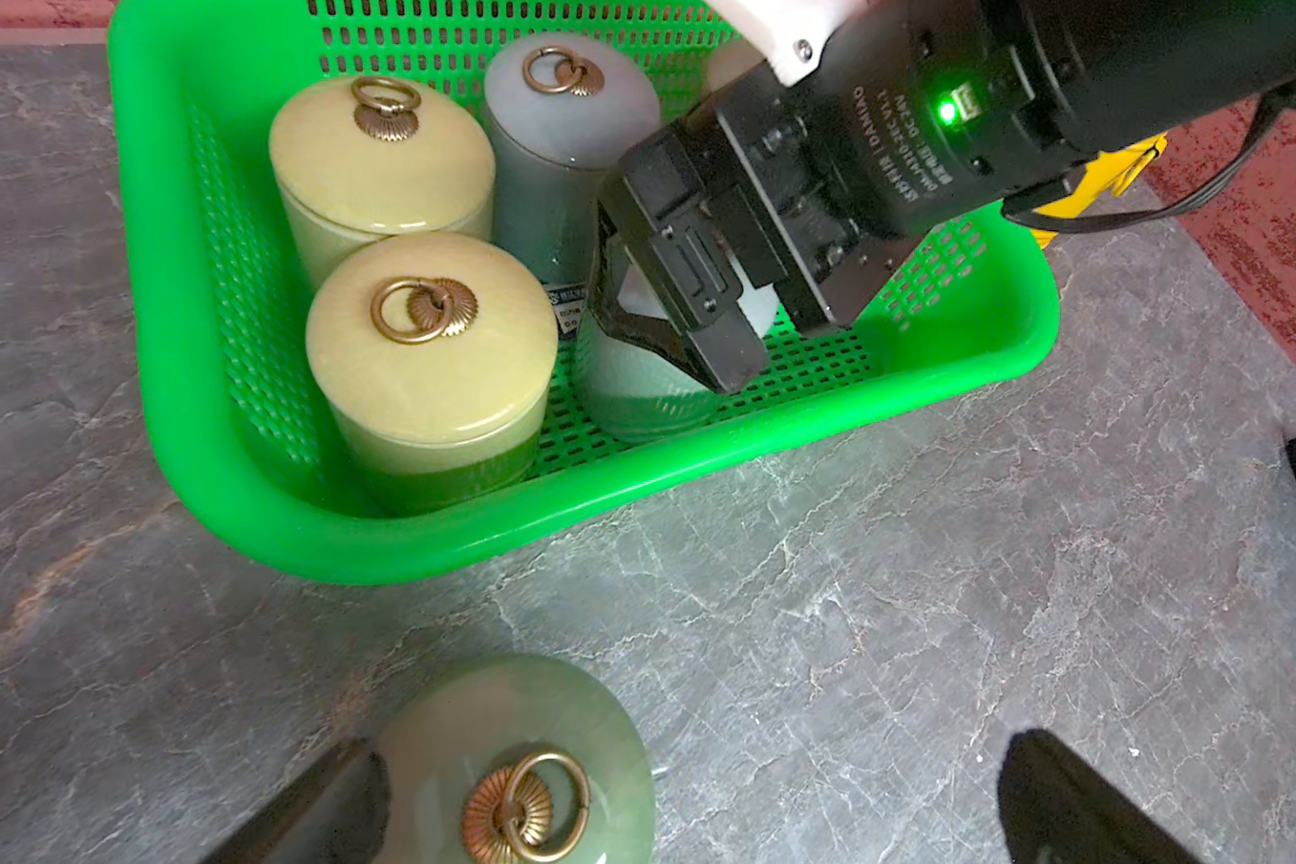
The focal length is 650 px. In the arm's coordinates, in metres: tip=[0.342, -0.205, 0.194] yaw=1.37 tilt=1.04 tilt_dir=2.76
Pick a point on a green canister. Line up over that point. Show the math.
Green canister: at (506, 824)
Spot straight below the gripper: (591, 789)
Gap right in the image ≈ -0.021 m
Gap up in the image ≈ -0.007 m
Image right, in the arm's axes = (cos(yaw), sin(yaw)) = (cos(1.37), sin(1.37)) = (0.199, 0.980)
Image up, in the arm's axes = (-sin(yaw), cos(yaw)) = (-0.980, 0.199)
Move = gap right * image right + gap up * image up = -0.021 * (0.199, 0.980) + (-0.007) * (-0.980, 0.199) = (0.003, -0.022) m
Target = tip + move = (0.342, -0.205) + (0.003, -0.022) = (0.345, -0.227) m
Distance to move = sqrt(0.003^2 + (-0.022)^2) = 0.022 m
Lined up already (within 0.02 m)? 0.022 >= 0.02, so no
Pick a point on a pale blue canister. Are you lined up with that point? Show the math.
Pale blue canister: at (639, 398)
Spot straight below the gripper: (591, 789)
Gap right in the image ≈ 0.017 m
Gap up in the image ≈ 0.139 m
Image right, in the arm's axes = (cos(yaw), sin(yaw)) = (cos(1.37), sin(1.37)) = (0.199, 0.980)
Image up, in the arm's axes = (-sin(yaw), cos(yaw)) = (-0.980, 0.199)
Move = gap right * image right + gap up * image up = 0.017 * (0.199, 0.980) + 0.139 * (-0.980, 0.199) = (-0.133, 0.044) m
Target = tip + move = (0.342, -0.205) + (-0.133, 0.044) = (0.209, -0.161) m
Distance to move = sqrt((-0.133)^2 + 0.044^2) = 0.140 m
Lined up (within 0.02 m)? 0.140 >= 0.02, so no
